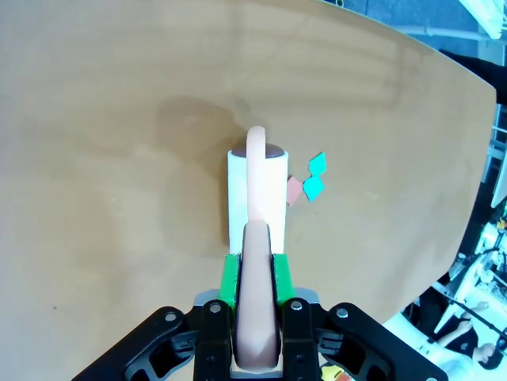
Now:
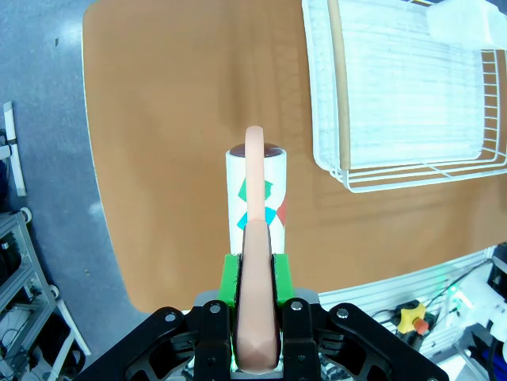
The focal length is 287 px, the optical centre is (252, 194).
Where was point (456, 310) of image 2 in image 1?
hidden
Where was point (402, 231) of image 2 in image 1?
hidden
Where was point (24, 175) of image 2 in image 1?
out of view
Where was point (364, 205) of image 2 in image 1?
hidden
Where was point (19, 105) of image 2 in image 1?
out of view
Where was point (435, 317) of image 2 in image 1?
hidden
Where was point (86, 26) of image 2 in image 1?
out of view
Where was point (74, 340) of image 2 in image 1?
out of view
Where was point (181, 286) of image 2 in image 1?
out of view
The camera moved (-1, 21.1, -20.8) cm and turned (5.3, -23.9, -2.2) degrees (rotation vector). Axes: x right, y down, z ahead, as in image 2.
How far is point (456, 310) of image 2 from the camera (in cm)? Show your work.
Match in image 1: hidden, so can't triangulate
Depth: about 72.8 cm
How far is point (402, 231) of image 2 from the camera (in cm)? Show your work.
Match in image 1: hidden, so can't triangulate
Depth: about 54.4 cm
